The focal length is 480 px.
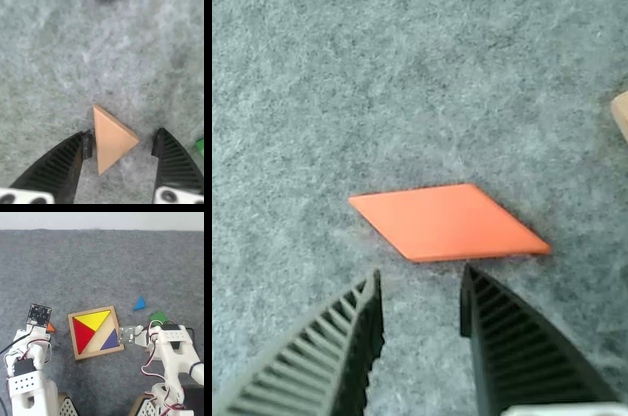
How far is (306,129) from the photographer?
19.7 cm

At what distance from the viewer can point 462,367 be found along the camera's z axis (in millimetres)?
153

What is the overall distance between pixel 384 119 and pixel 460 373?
0.10 m

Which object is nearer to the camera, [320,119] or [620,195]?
[620,195]

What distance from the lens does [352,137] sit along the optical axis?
188mm

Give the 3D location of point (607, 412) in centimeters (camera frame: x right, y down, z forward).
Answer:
(3.1, 3.3, 7.8)

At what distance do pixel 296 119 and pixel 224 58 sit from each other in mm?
56

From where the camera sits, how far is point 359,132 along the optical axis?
0.19 m

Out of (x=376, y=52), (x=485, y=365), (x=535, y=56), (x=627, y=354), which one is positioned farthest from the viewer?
(x=376, y=52)

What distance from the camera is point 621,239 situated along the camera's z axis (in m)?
0.15

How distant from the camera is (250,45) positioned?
8.73 inches

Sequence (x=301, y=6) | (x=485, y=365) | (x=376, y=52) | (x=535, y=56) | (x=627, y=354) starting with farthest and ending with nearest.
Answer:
1. (x=301, y=6)
2. (x=376, y=52)
3. (x=535, y=56)
4. (x=627, y=354)
5. (x=485, y=365)

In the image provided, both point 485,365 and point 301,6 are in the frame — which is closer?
point 485,365

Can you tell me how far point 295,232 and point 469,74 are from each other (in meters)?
0.09

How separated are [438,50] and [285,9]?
81 mm

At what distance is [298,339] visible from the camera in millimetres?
100

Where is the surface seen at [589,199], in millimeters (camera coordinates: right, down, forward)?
(54, -3, 153)

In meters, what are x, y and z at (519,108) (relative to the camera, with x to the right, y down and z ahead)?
(0.035, -0.035, 0.168)

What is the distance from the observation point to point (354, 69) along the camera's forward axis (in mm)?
196

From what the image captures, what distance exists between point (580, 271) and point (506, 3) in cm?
10.2

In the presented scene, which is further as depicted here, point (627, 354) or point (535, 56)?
point (535, 56)

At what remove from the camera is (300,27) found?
214 millimetres

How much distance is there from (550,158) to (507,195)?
0.74 inches
